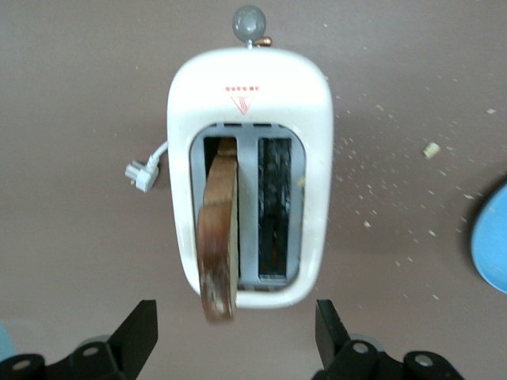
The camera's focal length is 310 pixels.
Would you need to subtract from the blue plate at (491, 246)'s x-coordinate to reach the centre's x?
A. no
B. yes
B
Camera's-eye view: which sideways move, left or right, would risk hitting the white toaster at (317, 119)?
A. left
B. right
B
